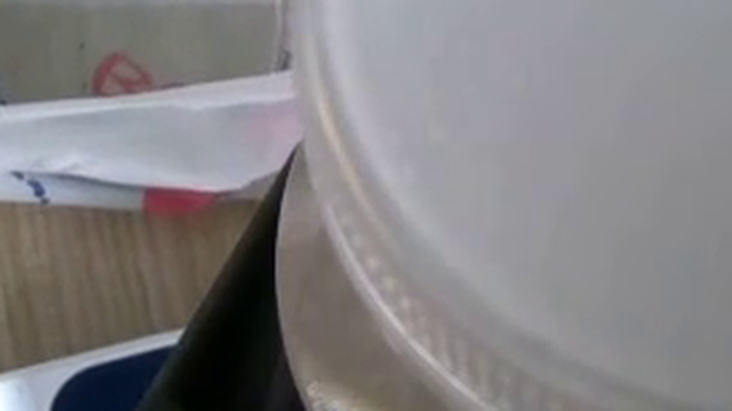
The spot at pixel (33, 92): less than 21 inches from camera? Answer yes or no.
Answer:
Yes
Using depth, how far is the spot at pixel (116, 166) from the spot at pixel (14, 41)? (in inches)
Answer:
3 inches
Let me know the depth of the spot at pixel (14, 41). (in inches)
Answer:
11 inches
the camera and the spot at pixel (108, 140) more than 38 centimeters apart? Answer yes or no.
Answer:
No
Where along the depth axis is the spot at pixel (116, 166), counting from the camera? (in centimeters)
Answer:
23 centimeters
